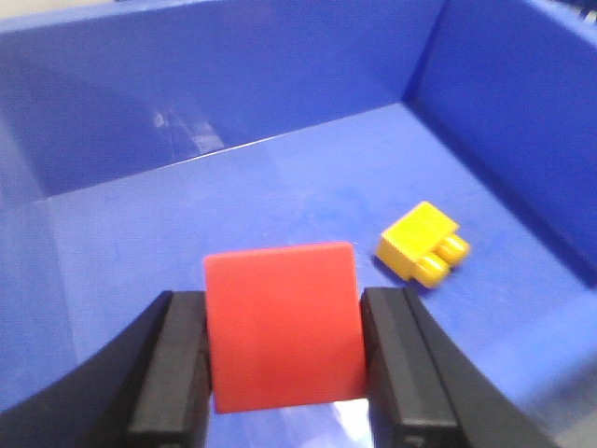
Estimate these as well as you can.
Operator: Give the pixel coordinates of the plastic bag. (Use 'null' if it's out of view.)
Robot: null
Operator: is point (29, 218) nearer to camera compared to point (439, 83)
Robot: yes
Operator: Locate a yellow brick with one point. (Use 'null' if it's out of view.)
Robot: (422, 245)
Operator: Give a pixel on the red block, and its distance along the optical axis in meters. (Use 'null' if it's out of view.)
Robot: (280, 336), 0.102 metres
